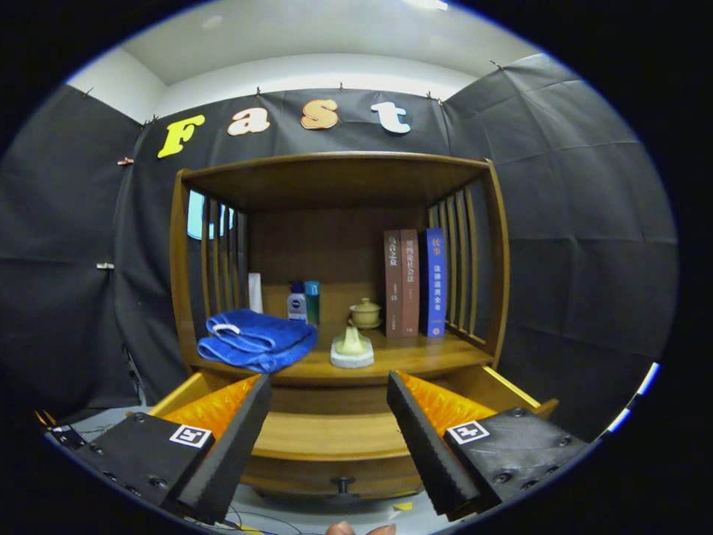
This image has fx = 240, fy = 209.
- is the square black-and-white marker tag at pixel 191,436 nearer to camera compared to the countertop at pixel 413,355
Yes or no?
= yes
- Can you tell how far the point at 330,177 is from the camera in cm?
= 41.6
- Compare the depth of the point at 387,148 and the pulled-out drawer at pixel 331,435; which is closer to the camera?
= pulled-out drawer at pixel 331,435
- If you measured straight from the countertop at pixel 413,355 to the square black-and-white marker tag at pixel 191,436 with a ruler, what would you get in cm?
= 41.1
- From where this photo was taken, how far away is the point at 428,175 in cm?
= 41.2
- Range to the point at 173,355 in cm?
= 90.6
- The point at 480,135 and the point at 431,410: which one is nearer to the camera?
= point at 431,410
